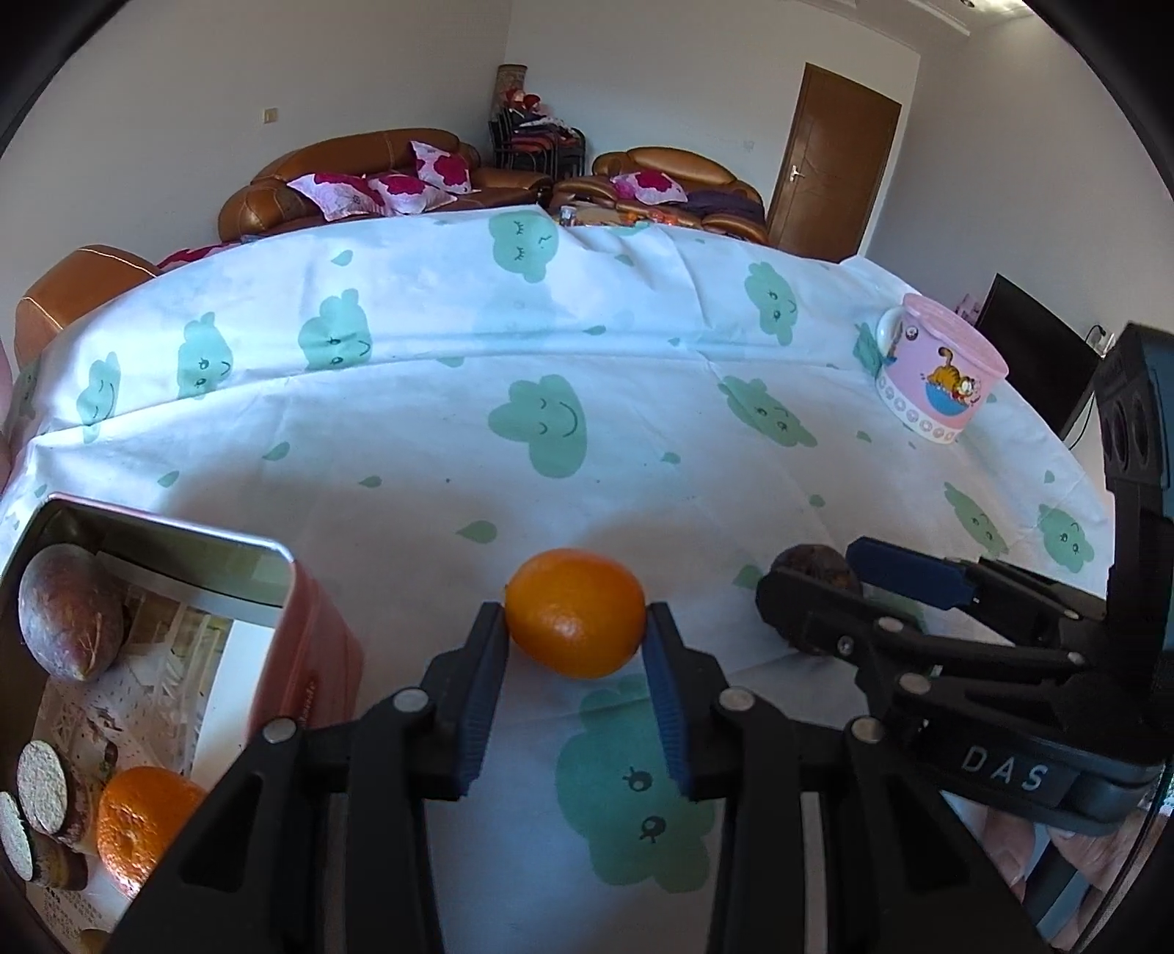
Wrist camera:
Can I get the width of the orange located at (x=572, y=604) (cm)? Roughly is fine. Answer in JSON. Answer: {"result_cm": 4}
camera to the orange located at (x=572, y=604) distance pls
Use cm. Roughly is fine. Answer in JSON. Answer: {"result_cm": 11}
